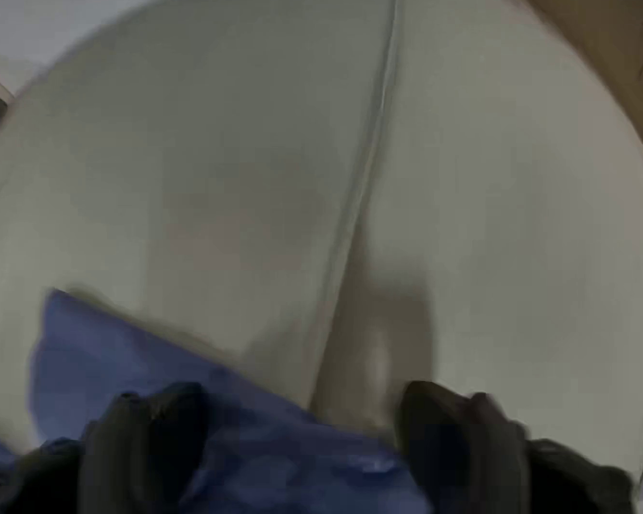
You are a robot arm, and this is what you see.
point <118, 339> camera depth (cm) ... 10
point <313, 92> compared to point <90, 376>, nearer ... point <90, 376>
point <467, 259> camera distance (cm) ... 10
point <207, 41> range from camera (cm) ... 17
